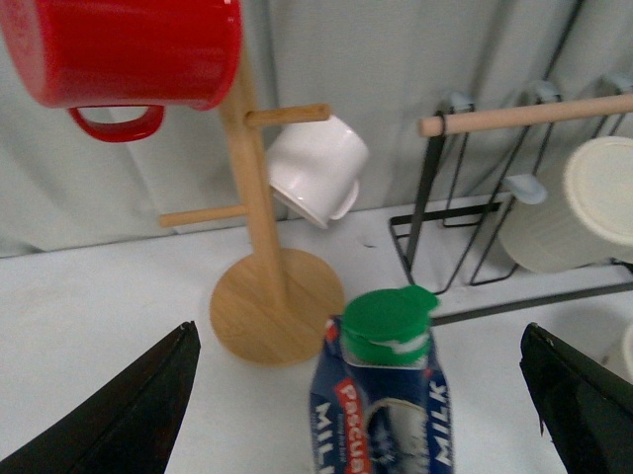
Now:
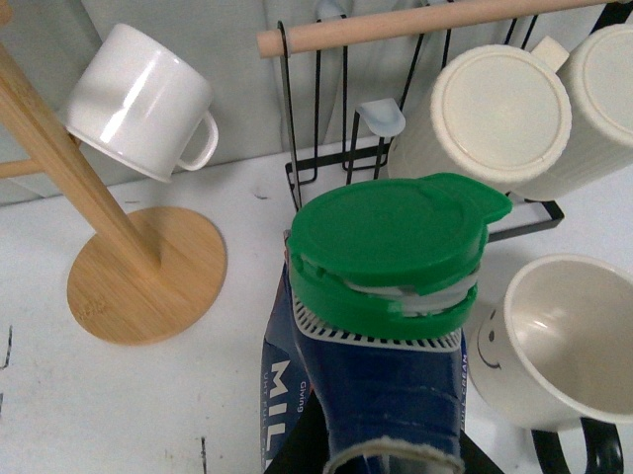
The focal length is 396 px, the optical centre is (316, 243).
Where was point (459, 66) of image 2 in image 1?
[585, 152]
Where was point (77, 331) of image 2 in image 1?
[217, 351]
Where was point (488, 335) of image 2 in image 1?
hidden
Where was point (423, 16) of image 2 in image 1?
[550, 111]
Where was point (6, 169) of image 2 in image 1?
[229, 211]
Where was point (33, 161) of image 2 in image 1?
[244, 206]
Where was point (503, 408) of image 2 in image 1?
hidden
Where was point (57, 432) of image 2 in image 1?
[207, 437]
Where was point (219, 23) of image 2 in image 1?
[372, 106]
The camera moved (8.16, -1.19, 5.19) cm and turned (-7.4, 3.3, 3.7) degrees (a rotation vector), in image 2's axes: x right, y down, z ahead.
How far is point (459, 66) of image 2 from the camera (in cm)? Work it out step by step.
In image 1: (585, 152)
Lens distortion: small
Without the rotation = (585, 152) rotated by (7.4, -3.3, -3.7) degrees = (555, 84)
Shift in x = 555 - 459 = 96 px
Pixels from centre = 555 - 316 = 239 px
Depth = (focal length * move right - pixels from centre * move ahead) / shift = (396 * 8.16 - 239 * 5.19) / 96 = (3231.36 - 1240.41) / 96 = 1990.95 / 96 = 20.7 cm
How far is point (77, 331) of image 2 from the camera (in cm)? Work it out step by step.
In image 1: (217, 351)
Lens distortion: small
Without the rotation = (217, 351) rotated by (7.4, -3.3, -3.7) degrees = (201, 306)
Shift in x = 201 - 77 = 124 px
Pixels from centre = 201 - 316 = -115 px
Depth = (focal length * move right - pixels from centre * move ahead) / shift = (396 * 8.16 - (-115) * 5.19) / 124 = (3231.36 - (-596.85)) / 124 = 3828.21 / 124 = 30.9 cm
